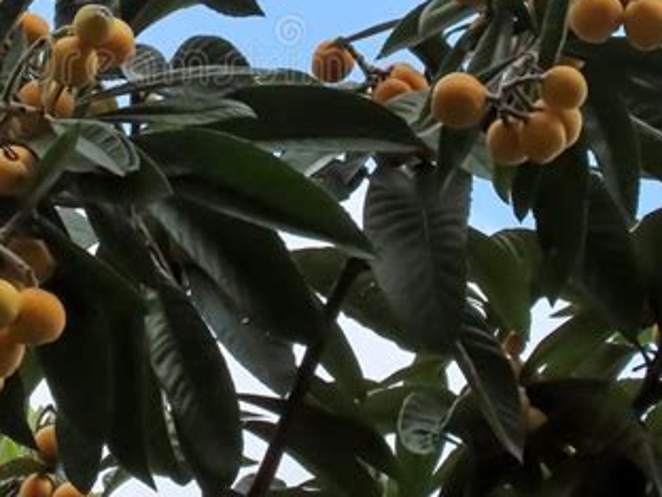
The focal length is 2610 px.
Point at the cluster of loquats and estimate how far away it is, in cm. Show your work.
Location: (376, 77)
Opposite edges: (312, 56), (427, 88)
Span in pixels = sqrt((427 - 312)^2 + (88 - 56)^2) = 119 px
True span ≈ 8.7 cm
Distance = focal length * true span / span in pixels = 2610 * 8.7 / 119 = 190.8 cm
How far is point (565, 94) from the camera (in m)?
1.709
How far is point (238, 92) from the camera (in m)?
1.789
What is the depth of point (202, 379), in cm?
175.2
